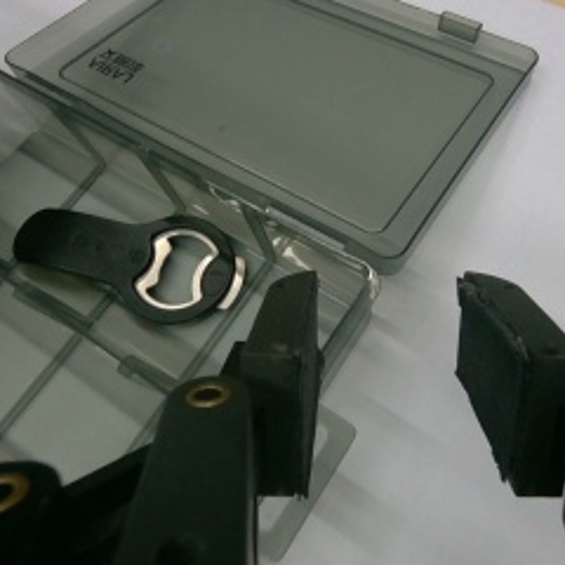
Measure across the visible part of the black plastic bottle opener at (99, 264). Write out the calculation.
True size: about 9.1 cm
Edge pixels: (18, 260), (244, 273)
Size in the image = sqrt((244 - 18)^2 + (273 - 260)^2) = 226 px
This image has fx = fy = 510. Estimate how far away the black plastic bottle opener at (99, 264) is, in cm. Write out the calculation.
Depth = focal length * true size / size in the image = 510 * 9.1 / 226 = 20.5 cm
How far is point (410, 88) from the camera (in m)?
0.24
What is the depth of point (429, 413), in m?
0.18
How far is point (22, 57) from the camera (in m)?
0.27
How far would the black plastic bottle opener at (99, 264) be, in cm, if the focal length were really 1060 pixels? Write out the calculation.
Depth = focal length * true size / size in the image = 1060 * 9.1 / 226 = 42.7 cm
